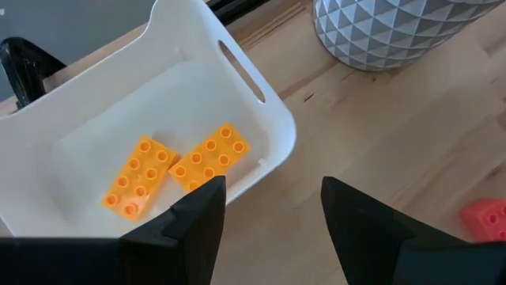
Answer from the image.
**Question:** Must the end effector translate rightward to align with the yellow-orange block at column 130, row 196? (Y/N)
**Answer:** N

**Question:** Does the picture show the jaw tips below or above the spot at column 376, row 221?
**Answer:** In the picture, the jaw tips are above the spot at column 376, row 221.

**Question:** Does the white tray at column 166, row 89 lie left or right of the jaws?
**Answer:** Left, that's it.

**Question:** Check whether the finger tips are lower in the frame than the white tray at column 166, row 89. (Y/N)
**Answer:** Y.

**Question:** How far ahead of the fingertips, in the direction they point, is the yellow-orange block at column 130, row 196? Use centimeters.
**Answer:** About 7.9 centimeters, forward only.

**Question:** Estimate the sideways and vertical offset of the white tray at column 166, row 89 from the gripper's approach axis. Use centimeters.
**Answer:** Go 9.3 centimeters left and 2.2 centimeters up.

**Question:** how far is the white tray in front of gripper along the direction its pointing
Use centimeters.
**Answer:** Still 14.5 centimeters.

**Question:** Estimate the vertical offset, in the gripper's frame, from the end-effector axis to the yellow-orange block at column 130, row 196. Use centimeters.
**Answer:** Go 5.2 centimeters down.

